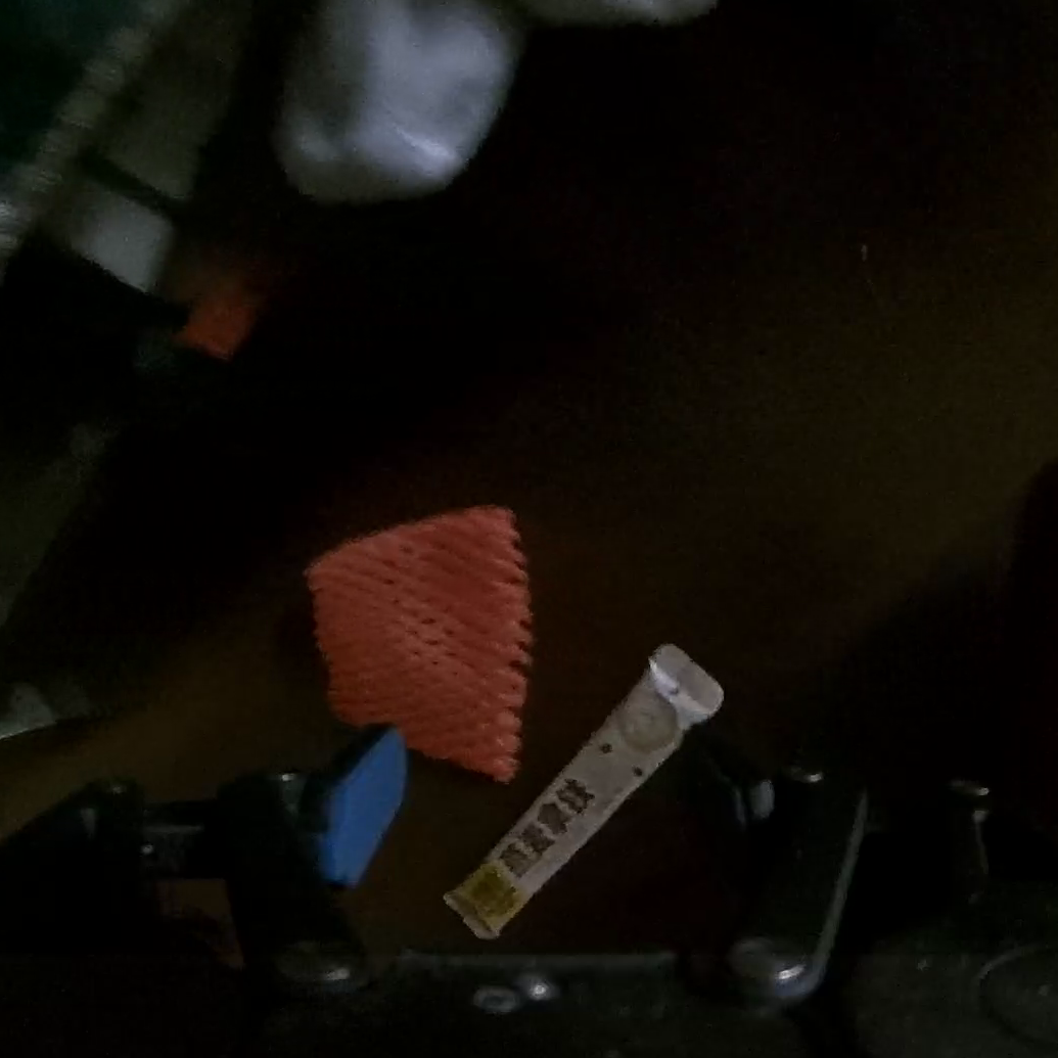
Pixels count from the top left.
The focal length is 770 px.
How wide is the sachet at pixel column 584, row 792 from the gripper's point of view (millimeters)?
around 25 millimetres
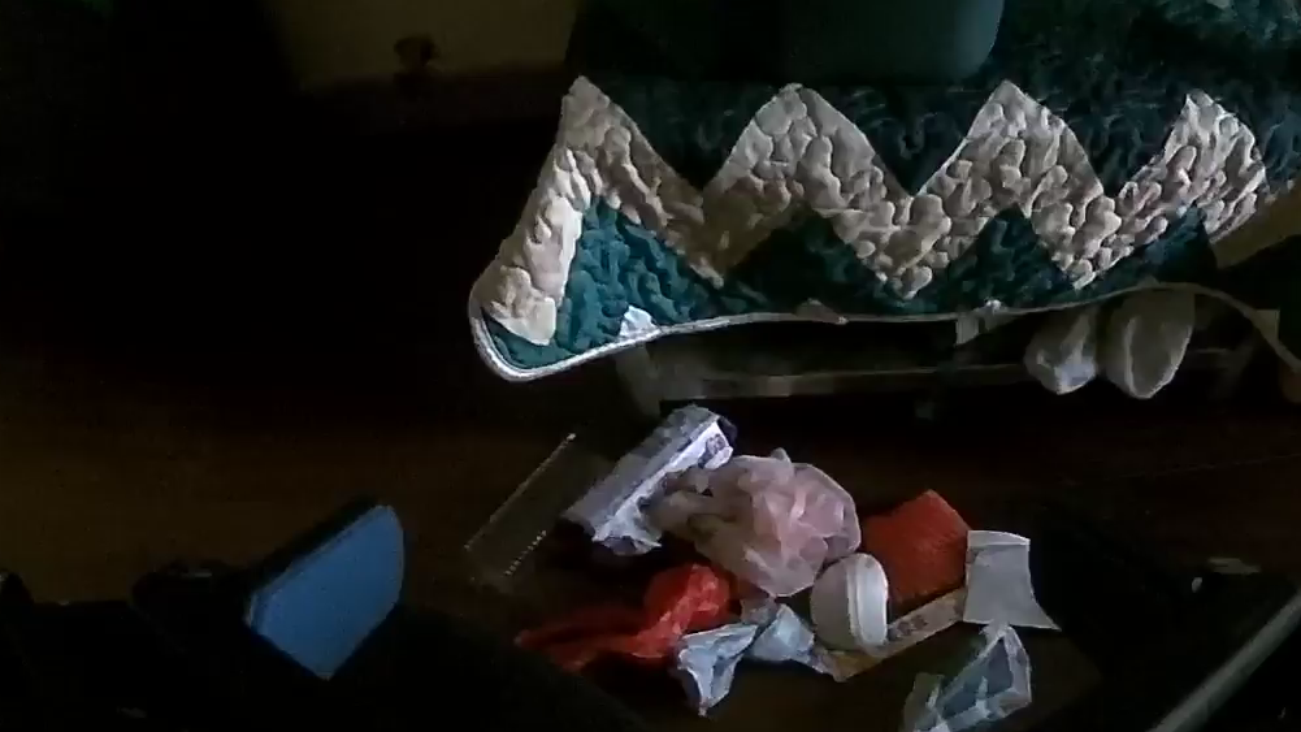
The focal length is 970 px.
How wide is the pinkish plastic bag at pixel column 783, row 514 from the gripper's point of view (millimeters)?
around 105 millimetres
